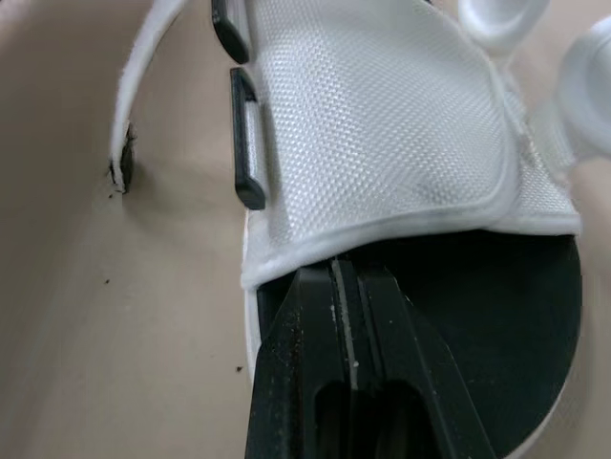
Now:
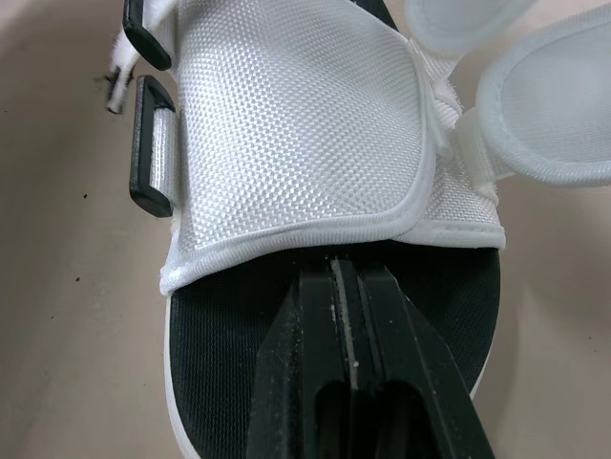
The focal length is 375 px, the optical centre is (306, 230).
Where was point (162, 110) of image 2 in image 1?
[250, 102]
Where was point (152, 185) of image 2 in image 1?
[252, 176]
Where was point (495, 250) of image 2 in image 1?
[572, 237]
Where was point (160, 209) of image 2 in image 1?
[257, 202]
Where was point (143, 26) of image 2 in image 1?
[227, 16]
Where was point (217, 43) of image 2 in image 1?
[298, 36]
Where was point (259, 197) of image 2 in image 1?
[359, 186]
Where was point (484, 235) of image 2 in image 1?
[563, 222]
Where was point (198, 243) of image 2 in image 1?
[293, 235]
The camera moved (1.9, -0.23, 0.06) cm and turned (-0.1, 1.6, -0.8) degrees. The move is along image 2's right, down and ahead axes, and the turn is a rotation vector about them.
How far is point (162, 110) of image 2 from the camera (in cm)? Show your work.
In image 1: (250, 102)
Lens distortion: small
With the camera's turn undone = (250, 102) rotated by (0.1, -1.6, 0.8) degrees = (241, 100)
Parallax in x = 241 − 162 = 79 px
Pixels from centre = 241 − 306 = -65 px
Depth = (focal length × move right − pixels from centre × move ahead) ÷ parallax = (375 × 1.9 − (-65) × 0.06) ÷ 79 = (712.5 − (-3.9)) ÷ 79 = 716.4 ÷ 79 = 9.1 cm
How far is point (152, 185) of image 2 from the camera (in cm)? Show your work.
In image 1: (252, 176)
Lens distortion: small
With the camera's turn undone = (252, 176) rotated by (0.1, -1.6, 0.8) degrees = (242, 174)
Parallax in x = 242 − 152 = 90 px
Pixels from centre = 242 − 306 = -64 px
Depth = (focal length × move right − pixels from centre × move ahead) ÷ parallax = (375 × 1.9 − (-64) × 0.06) ÷ 90 = (712.5 − (-3.84)) ÷ 90 = 716.34 ÷ 90 = 8.0 cm
